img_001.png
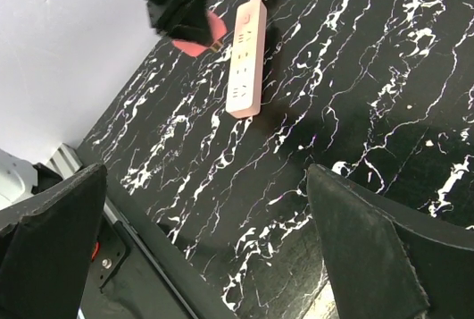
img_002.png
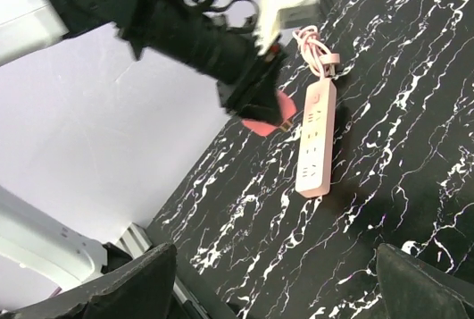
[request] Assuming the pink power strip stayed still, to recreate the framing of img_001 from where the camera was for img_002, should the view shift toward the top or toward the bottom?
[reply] toward the bottom
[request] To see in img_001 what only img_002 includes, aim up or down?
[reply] up
